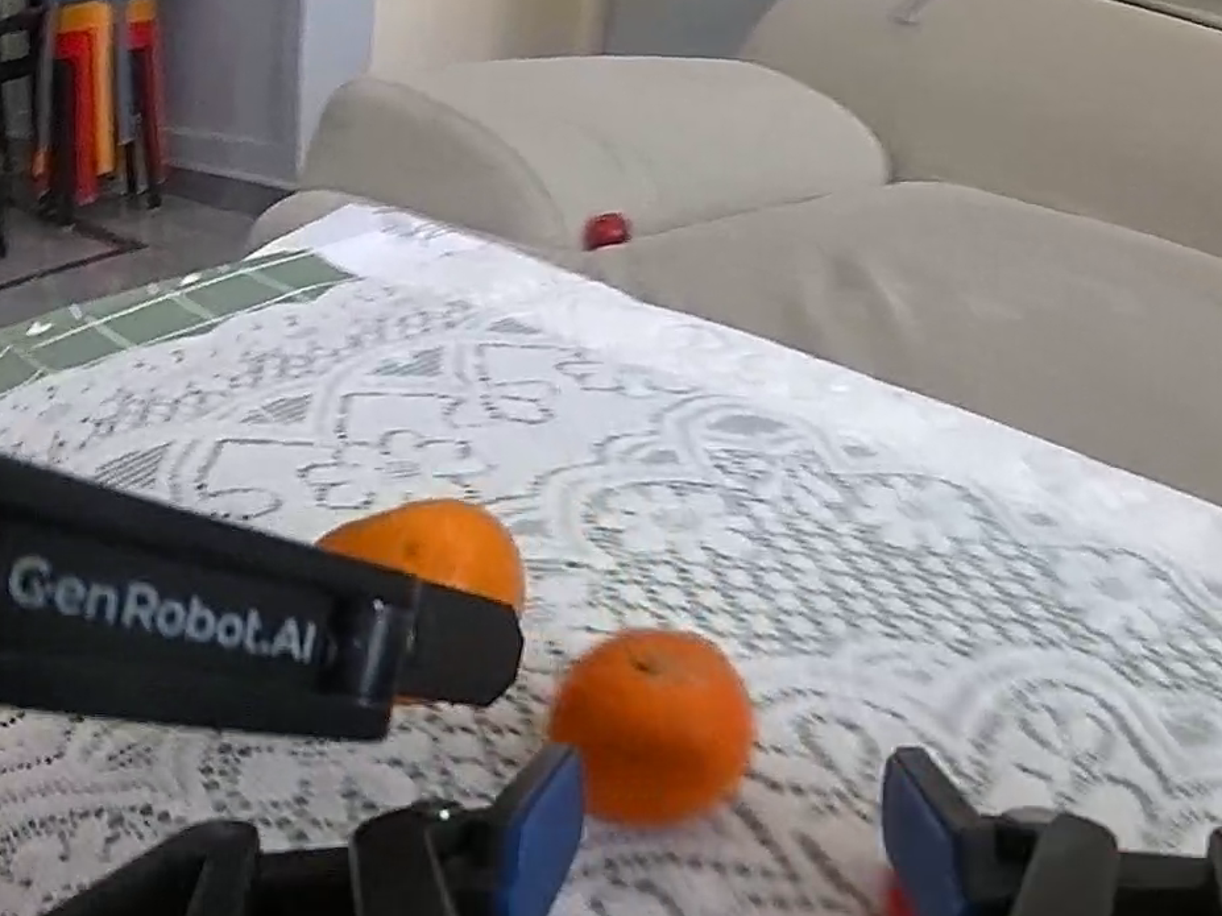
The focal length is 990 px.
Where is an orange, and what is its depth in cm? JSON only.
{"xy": [657, 718], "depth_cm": 19.4}
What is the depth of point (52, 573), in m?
0.065
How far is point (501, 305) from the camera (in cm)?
48.8
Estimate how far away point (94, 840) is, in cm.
17.5
